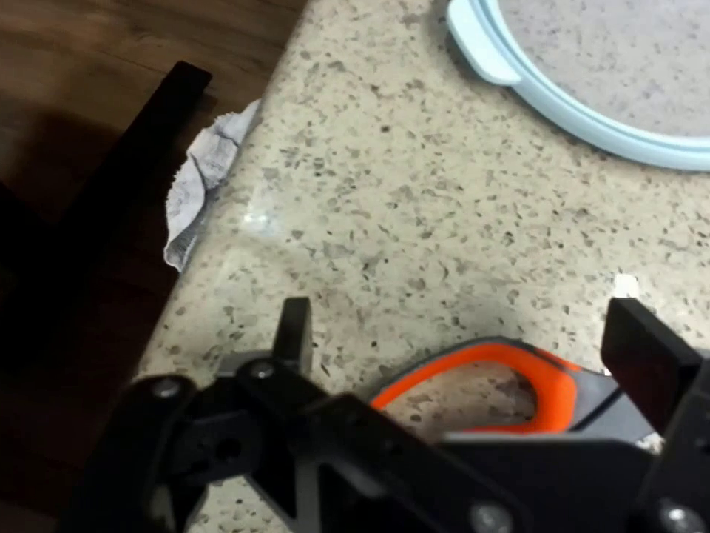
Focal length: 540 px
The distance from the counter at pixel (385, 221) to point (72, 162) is 1079 millimetres.
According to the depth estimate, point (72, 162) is 1092 millimetres from the camera.
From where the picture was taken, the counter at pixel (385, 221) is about 200 millimetres away.
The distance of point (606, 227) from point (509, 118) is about 58 millimetres.
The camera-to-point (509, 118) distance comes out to 221 millimetres.
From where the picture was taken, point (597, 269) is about 202 millimetres away.
